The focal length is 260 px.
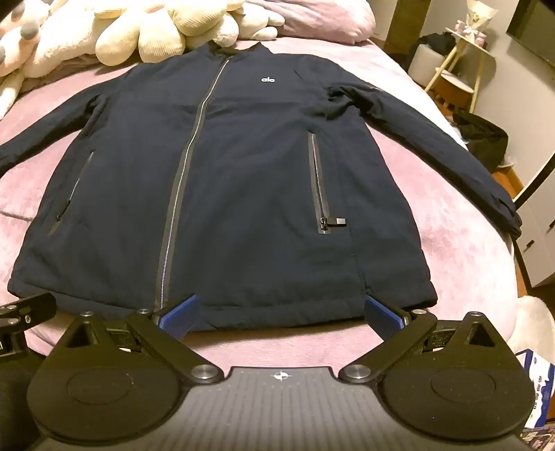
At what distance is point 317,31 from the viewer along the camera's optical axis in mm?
735

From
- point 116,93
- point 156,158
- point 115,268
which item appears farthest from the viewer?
point 116,93

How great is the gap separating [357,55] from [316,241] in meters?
0.785

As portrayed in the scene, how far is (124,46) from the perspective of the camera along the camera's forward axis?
0.523 metres

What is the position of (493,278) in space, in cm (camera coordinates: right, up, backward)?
(32.0, -6.7, -28.5)

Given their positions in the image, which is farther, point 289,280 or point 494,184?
point 494,184

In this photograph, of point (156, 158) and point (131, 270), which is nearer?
point (131, 270)

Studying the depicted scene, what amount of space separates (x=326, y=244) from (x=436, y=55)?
8.010 ft

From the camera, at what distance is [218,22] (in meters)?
0.550

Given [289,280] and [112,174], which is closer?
[289,280]

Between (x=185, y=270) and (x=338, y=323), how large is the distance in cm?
17.0

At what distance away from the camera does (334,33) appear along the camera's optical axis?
73.5 cm

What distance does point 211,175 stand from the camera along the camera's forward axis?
1.033 feet

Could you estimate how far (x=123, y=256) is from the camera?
247 mm

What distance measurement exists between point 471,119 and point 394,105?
1672mm

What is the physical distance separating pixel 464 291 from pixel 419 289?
0.095m

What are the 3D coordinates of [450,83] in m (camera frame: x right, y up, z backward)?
(1.437, 1.276, -1.537)

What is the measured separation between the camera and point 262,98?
0.436 m

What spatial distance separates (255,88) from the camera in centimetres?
46.8

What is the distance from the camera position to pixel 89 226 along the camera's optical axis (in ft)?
0.842

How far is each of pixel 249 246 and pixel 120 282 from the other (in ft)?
0.486

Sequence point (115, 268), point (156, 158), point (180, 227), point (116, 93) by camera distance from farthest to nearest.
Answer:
point (116, 93) > point (156, 158) > point (180, 227) > point (115, 268)

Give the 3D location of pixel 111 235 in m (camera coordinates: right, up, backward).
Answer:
(-0.199, -0.001, -0.256)
